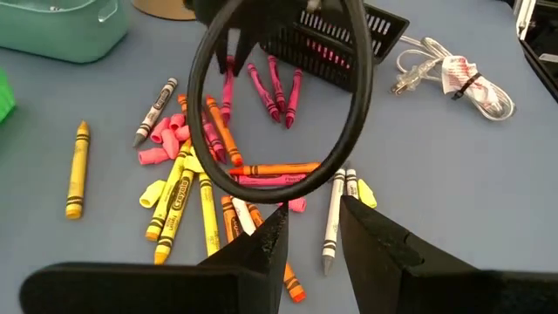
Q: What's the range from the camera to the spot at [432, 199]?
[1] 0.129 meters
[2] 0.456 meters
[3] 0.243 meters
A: [3]
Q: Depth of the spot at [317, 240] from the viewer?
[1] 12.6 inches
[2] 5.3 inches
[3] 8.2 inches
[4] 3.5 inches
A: [3]
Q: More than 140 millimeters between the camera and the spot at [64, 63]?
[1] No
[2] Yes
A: [2]
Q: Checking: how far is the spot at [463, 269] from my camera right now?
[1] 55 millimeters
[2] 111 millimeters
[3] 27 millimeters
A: [1]
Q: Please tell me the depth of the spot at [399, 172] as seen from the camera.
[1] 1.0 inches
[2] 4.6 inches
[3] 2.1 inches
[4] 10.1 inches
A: [4]
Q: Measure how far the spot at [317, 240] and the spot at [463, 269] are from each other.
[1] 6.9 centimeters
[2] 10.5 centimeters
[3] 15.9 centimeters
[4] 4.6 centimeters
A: [3]
